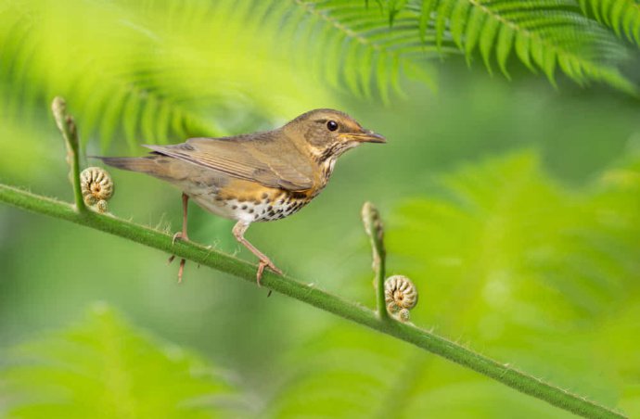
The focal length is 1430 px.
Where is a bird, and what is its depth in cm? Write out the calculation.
Location: (254, 170)
Endpoints: (107, 164), (385, 142)
Size in the image = sqrt((385 - 107)^2 + (164 - 142)^2) = 279 px
Physical size ≈ 21.5 cm
Distance = focal length * physical size / size in the image = 1430 * 21.5 / 279 = 110.2 cm
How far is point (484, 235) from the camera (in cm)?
135.0
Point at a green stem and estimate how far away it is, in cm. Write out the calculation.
Location: (377, 254)
Endpoints: (370, 202), (384, 320)
Size in the image = sqrt((384 - 370)^2 + (320 - 202)^2) = 119 px
Physical size ≈ 7.4 cm
Distance = focal length * physical size / size in the image = 1430 * 7.4 / 119 = 88.9 cm
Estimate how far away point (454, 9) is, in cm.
117.0
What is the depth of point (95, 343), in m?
1.264
